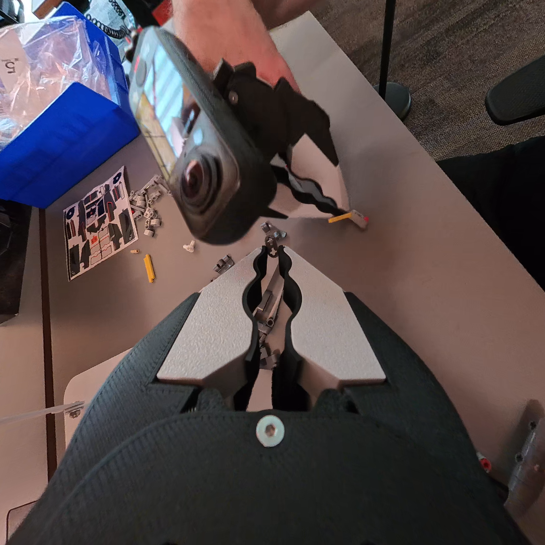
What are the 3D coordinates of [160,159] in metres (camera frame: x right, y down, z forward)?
(-0.053, -0.053, 0.108)

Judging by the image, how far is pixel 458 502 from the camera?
40mm

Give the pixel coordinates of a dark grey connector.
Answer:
(272, 245)

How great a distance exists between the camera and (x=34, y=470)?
326mm

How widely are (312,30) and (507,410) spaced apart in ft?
1.529

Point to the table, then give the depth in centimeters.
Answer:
(383, 295), 21.4 centimeters

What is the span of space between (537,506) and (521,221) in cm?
28.8

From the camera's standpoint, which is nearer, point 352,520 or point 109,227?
point 352,520

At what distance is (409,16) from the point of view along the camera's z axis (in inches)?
43.09

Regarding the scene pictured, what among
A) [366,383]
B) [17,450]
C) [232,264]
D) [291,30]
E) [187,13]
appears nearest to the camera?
[366,383]

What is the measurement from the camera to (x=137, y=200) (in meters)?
0.354

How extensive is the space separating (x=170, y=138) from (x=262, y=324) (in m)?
0.181

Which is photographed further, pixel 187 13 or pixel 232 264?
pixel 232 264

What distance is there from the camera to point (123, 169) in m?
0.386

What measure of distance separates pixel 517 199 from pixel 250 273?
38.5cm

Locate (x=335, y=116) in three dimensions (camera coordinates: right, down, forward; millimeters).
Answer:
(74, -184, 270)

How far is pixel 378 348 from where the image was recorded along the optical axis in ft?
0.235

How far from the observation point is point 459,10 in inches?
40.06

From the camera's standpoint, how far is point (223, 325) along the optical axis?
0.080 meters
